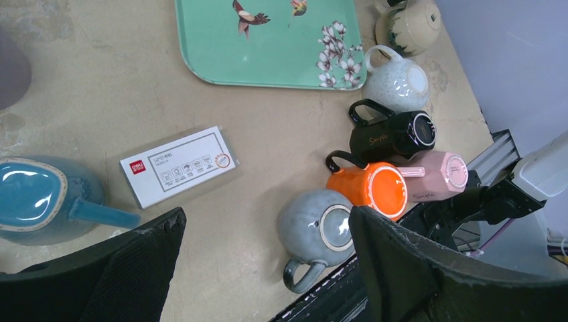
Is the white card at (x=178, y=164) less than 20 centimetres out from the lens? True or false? false
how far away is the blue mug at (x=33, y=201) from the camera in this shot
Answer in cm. Depth: 20.1 centimetres.
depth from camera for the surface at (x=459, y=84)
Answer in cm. It's roughly 65.5 centimetres from the lens.
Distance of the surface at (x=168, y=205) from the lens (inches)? Around 13.3 inches.
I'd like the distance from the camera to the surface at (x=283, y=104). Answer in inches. I'd say 17.0 inches.
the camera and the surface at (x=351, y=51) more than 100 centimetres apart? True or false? false
